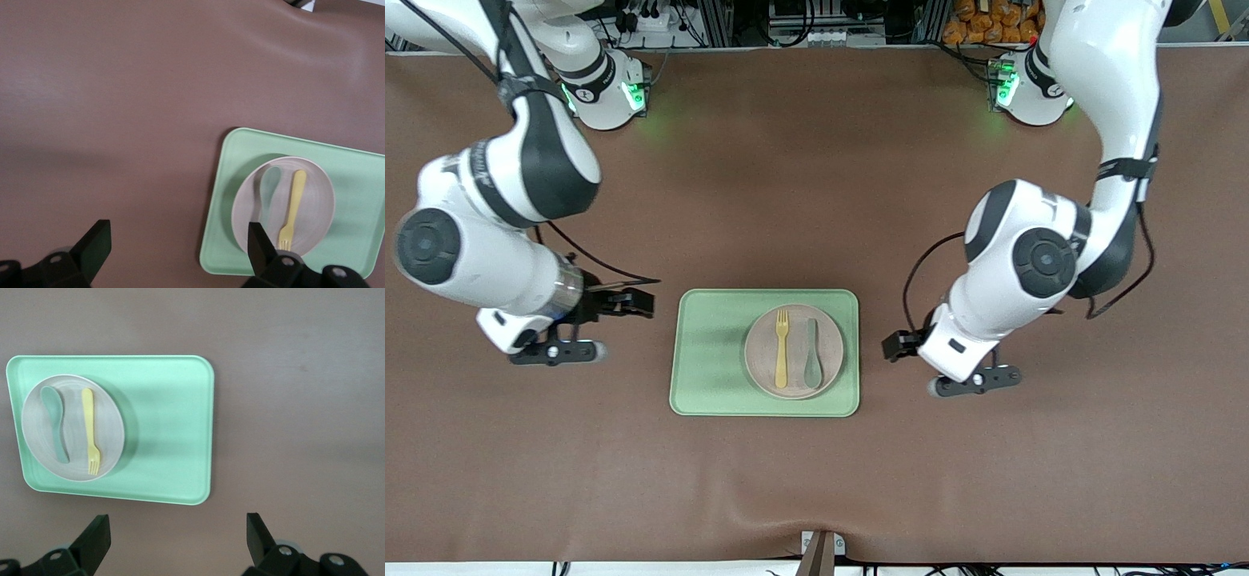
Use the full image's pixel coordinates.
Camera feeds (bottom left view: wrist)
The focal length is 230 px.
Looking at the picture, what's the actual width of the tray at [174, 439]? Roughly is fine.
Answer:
Approximately 27 centimeters.
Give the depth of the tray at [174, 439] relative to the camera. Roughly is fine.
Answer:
Estimated at 42 centimeters.
